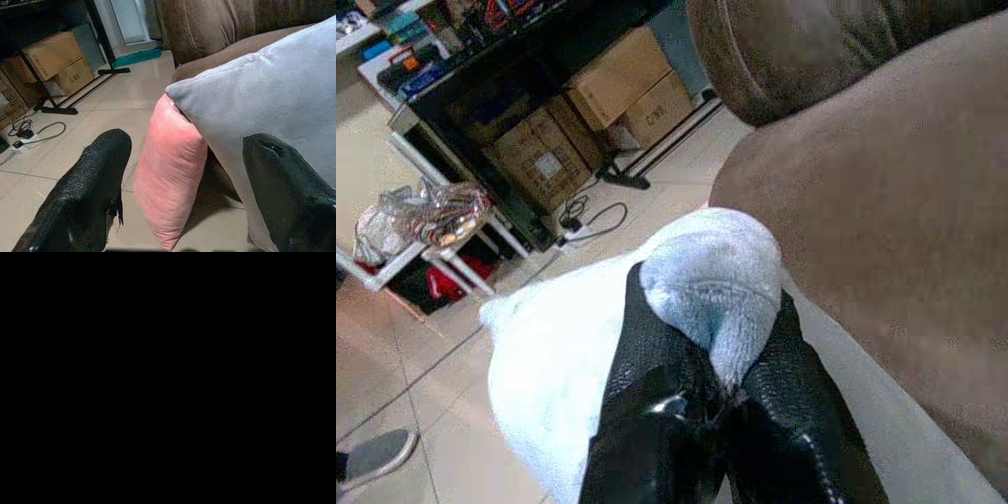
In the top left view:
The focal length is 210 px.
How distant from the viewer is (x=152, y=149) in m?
0.58

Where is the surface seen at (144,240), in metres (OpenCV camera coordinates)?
(-0.081, 0.350, 0.654)

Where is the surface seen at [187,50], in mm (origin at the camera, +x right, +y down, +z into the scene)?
(50, -231, 649)

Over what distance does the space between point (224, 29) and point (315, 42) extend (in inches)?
21.95

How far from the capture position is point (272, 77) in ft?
0.67

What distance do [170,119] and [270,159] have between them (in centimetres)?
46.8

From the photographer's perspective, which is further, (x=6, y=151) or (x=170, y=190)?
(x=6, y=151)

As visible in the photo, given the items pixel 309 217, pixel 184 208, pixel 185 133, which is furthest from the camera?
pixel 184 208

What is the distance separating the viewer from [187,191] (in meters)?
0.55

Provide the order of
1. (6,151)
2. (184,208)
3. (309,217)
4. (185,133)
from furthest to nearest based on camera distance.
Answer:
(6,151) → (184,208) → (185,133) → (309,217)

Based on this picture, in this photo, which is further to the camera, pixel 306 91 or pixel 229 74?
pixel 229 74

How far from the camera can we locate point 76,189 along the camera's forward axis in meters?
0.06

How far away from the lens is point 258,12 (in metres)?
0.72

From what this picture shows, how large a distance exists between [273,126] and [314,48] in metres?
0.08

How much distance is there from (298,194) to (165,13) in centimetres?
64.7

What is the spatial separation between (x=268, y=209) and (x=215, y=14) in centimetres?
69.1

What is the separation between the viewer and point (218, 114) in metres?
0.24

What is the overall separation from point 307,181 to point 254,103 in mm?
159

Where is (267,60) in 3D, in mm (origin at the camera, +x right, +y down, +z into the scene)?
(96, -66, 211)

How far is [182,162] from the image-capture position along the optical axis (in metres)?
0.51

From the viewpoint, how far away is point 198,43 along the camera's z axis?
0.64 m

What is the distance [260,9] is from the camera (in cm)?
71.3

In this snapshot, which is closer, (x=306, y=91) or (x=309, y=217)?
(x=309, y=217)
